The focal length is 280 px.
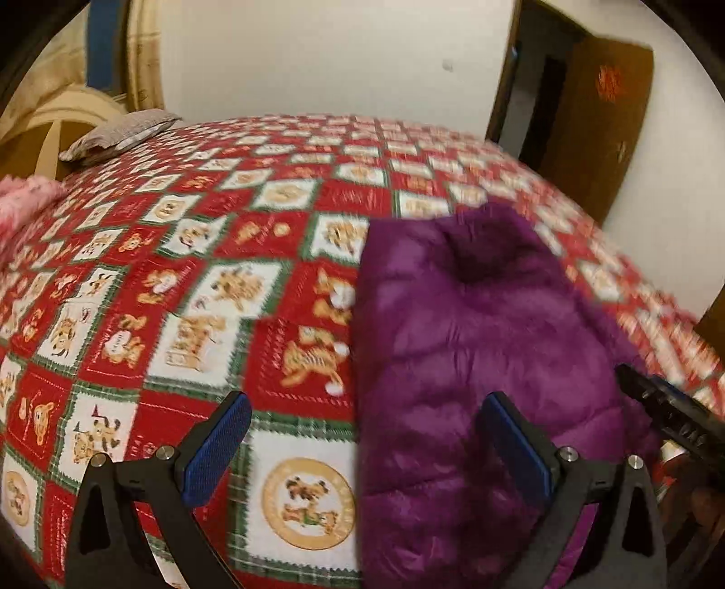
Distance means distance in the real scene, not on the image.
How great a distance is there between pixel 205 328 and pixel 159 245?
165mm

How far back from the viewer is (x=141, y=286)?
21.6 centimetres

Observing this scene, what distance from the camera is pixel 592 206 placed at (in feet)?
4.680

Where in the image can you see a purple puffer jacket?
(476, 345)

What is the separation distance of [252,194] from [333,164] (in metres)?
0.167

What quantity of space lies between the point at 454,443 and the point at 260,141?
731mm

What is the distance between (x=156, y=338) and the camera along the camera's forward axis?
0.589ft

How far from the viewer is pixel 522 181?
0.536 meters

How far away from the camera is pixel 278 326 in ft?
0.661

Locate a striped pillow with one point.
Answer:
(122,136)

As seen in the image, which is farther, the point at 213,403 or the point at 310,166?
the point at 310,166

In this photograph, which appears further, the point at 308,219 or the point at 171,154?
the point at 171,154

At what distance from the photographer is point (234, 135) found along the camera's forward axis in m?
0.630

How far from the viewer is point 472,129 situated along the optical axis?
1.768 meters

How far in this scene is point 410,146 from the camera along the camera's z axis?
23.55 inches

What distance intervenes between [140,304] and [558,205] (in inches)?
29.18

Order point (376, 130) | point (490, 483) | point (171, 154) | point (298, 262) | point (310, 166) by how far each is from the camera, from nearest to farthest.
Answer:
point (490, 483) < point (298, 262) < point (310, 166) < point (171, 154) < point (376, 130)

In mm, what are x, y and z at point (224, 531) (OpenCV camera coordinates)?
(-75, 117, 100)

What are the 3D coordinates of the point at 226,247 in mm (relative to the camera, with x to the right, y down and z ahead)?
(-147, -69, 265)

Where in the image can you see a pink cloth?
(23, 204)
